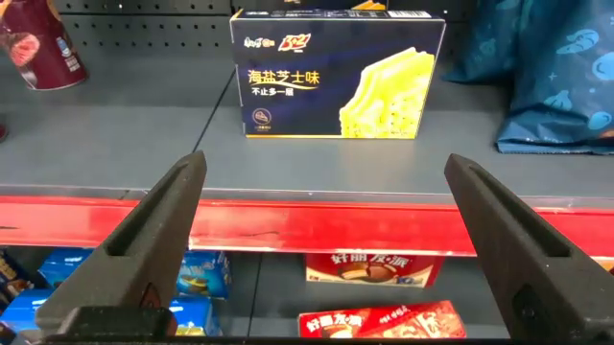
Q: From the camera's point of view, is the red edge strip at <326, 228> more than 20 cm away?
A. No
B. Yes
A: B. Yes
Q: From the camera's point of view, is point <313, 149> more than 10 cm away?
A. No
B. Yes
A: B. Yes
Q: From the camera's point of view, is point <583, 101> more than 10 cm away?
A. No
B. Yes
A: B. Yes
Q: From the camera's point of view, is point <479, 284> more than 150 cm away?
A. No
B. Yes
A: A. No
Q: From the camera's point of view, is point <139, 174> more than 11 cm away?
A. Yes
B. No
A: A. Yes
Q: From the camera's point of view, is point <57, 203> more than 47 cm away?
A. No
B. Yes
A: A. No
